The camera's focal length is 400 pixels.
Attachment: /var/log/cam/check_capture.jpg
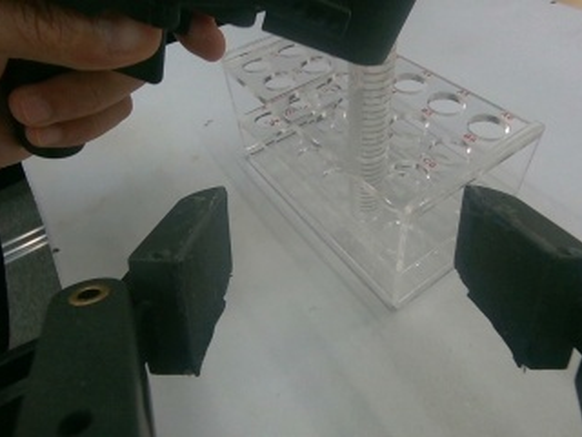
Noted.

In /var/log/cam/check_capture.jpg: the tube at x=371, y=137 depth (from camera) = 0.15 m
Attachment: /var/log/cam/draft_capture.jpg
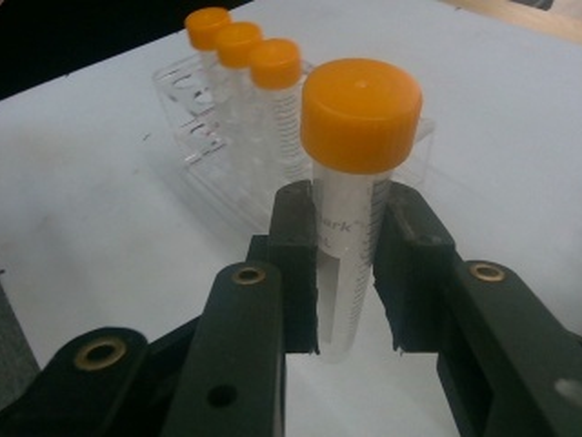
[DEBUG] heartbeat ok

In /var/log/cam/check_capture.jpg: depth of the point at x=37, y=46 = 0.12 m
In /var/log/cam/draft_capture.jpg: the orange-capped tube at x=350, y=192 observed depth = 0.07 m
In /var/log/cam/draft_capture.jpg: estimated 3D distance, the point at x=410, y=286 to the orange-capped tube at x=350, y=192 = 0.02 m
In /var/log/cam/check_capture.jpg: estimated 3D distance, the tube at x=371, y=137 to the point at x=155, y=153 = 0.20 m
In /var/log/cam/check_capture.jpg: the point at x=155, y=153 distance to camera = 0.30 m
